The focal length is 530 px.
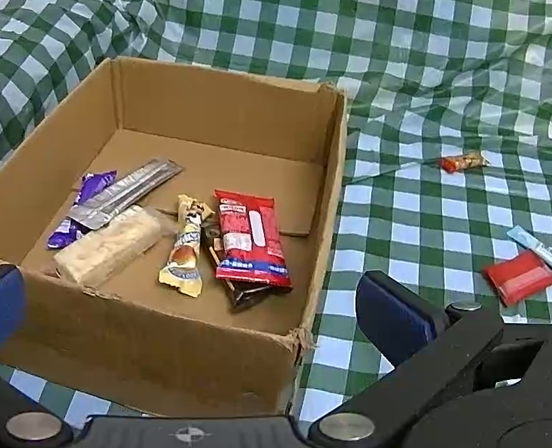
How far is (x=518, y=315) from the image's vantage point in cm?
48.9

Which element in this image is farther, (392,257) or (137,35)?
(137,35)

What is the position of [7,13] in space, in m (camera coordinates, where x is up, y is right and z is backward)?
(0.274, -0.350, -0.594)

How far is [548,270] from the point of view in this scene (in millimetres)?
533

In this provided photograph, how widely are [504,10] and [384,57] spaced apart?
8.19 inches

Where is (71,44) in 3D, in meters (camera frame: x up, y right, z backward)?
(0.240, -0.273, -0.647)

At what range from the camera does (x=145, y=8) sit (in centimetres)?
77.0

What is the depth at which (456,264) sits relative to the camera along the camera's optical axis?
55.0cm

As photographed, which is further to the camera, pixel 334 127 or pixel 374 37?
pixel 374 37

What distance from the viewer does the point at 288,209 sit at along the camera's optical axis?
0.561 m

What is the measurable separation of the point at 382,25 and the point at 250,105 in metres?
0.302

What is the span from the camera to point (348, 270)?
1.759 feet

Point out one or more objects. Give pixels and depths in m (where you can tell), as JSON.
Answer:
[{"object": "light blue stick", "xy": [544, 254], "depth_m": 0.552}, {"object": "pale bar", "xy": [108, 252], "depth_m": 0.453}, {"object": "red pack", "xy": [250, 236], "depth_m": 0.484}, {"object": "small orange-red candy", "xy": [463, 161], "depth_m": 0.668}, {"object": "open cardboard box", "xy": [330, 169]}, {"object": "red wrapper", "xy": [519, 276], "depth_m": 0.522}]

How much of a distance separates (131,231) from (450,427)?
17.50 inches

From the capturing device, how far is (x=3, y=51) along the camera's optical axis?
21.48 inches

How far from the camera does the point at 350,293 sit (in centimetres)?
51.3

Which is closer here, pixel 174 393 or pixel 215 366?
pixel 215 366

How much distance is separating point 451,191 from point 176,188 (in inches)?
13.18
